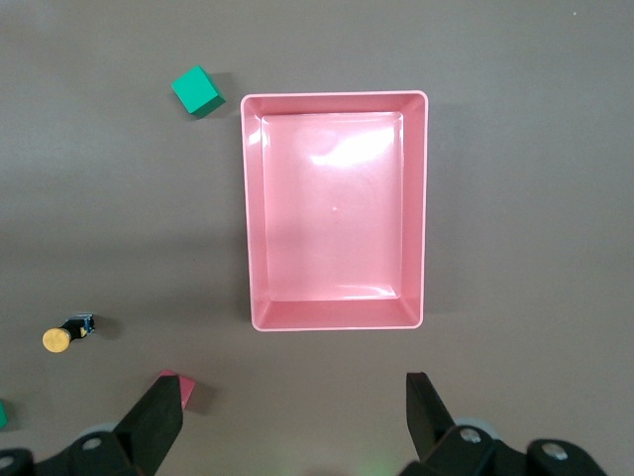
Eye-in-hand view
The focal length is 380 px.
The left/right displacement of the pink tray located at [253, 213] relative to the tool tip is 8.0 centimeters left.
Moving straight along its axis, the tool tip reaches the level of the pink tray after 39.3 centimeters.
